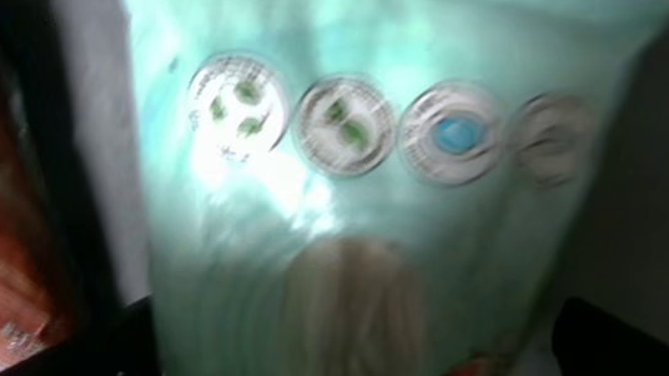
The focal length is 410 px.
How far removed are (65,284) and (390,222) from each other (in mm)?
68

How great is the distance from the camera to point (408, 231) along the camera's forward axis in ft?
0.201

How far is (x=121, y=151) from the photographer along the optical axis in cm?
8.1

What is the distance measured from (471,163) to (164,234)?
0.165 feet

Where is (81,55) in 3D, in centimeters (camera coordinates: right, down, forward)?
(-4.5, -2.4, 7.4)

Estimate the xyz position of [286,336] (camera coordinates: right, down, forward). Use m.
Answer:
(-0.008, 0.025, 0.068)

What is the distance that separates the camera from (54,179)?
0.271 feet

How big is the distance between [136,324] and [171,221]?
1.29 inches

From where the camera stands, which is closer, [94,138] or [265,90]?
[265,90]

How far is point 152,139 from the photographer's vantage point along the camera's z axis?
2.49 inches

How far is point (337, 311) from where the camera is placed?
0.065m

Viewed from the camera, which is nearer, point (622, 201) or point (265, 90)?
point (265, 90)

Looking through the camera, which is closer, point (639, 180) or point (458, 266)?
point (458, 266)

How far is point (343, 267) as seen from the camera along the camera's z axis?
0.062m

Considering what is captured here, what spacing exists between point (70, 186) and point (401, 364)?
72mm

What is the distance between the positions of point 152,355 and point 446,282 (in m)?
0.066

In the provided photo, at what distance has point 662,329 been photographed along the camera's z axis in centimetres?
10.2

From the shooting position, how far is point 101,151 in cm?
8.1

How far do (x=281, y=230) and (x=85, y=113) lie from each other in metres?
0.046

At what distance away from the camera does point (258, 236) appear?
0.063 meters

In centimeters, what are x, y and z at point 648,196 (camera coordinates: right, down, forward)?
(7.1, 0.2, 8.7)
